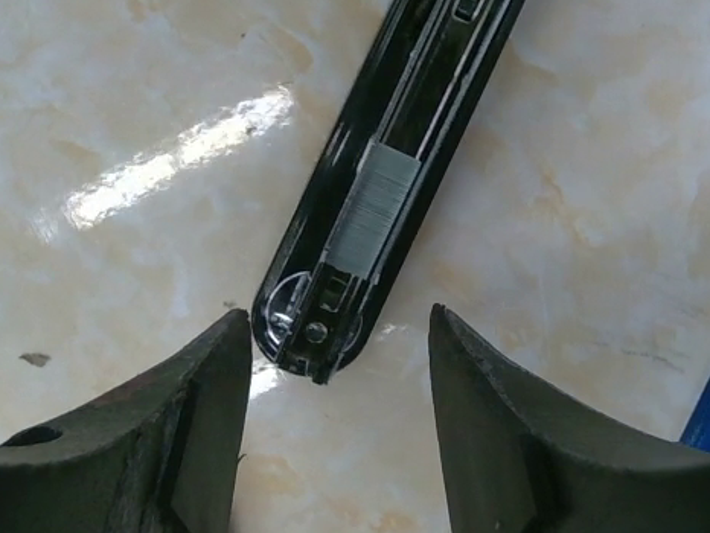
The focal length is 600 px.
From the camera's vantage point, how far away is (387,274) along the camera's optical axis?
161 mm

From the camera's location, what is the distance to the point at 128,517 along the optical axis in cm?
6.3

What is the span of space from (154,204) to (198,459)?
0.341 feet

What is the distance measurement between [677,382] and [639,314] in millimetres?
29

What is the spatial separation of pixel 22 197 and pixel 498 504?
0.160 meters

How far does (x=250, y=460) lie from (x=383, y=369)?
5.5 cm

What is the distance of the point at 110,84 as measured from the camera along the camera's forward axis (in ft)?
0.550

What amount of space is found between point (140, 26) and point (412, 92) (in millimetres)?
80

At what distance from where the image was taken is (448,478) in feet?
0.397

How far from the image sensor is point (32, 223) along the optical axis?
7.01 inches

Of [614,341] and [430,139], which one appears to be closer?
[430,139]

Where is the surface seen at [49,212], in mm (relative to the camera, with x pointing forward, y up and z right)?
(177, 16, -91)

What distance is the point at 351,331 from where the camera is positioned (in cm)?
16.2

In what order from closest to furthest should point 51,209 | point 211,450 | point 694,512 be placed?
point 694,512 → point 211,450 → point 51,209

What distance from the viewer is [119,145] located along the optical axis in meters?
0.172

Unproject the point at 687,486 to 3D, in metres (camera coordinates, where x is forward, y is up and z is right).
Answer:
(0.043, -0.016, 0.024)

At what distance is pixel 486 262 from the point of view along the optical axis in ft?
0.607

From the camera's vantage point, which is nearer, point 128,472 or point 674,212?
point 128,472

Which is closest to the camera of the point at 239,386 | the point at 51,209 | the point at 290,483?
the point at 239,386

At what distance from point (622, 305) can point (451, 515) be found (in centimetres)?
10.4

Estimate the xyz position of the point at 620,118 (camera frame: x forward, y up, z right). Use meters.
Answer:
(0.174, 0.044, 0.079)

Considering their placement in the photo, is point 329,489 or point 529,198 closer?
point 529,198

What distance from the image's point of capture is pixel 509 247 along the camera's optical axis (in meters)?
0.184
